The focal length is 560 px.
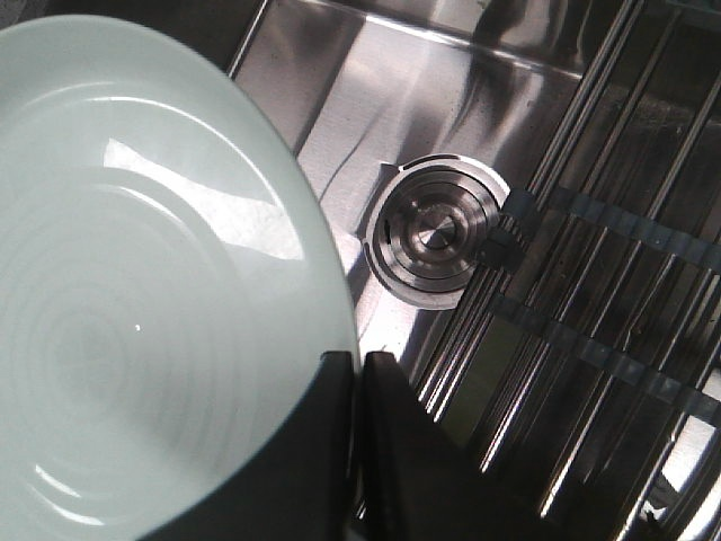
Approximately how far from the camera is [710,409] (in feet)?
0.892

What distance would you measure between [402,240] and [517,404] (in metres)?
0.211

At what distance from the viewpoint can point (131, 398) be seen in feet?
0.537

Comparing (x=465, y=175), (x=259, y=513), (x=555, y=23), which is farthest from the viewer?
(x=465, y=175)

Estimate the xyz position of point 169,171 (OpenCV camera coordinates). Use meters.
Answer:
(-0.055, -0.024, 0.160)

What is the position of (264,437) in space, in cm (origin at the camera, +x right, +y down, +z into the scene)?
(-2.6, 4.9, 14.8)

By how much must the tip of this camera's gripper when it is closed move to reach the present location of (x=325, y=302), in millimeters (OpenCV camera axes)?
(-8, -19, 9)

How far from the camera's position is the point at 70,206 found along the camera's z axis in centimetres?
16.8

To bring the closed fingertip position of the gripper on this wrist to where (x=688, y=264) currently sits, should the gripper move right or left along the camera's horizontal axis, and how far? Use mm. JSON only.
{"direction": "right", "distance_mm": 162}

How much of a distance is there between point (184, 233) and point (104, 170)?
34 millimetres

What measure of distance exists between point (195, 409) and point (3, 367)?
6.7 centimetres

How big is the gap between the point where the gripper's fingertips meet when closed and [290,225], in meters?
0.044

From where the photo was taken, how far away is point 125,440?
165 mm

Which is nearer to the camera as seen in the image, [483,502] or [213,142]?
[483,502]

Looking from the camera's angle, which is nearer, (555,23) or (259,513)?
(259,513)

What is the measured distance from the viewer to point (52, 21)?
14.0 cm

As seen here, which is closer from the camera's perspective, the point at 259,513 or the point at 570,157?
the point at 259,513

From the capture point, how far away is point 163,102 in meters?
0.156

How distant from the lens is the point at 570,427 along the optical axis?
1.093 feet

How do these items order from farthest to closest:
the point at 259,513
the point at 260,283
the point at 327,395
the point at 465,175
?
the point at 465,175 → the point at 260,283 → the point at 327,395 → the point at 259,513

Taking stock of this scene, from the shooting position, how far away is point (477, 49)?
49.4 centimetres

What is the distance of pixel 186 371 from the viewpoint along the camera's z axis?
0.158m

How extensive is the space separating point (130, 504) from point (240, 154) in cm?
10.5

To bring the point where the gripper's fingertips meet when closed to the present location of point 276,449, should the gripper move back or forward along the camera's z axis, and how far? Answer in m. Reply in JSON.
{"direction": "back", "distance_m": 0.043}

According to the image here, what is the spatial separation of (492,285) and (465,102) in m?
0.269

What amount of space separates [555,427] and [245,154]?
0.913 ft

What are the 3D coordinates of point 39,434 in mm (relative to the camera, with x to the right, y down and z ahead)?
(-98, 55, 171)
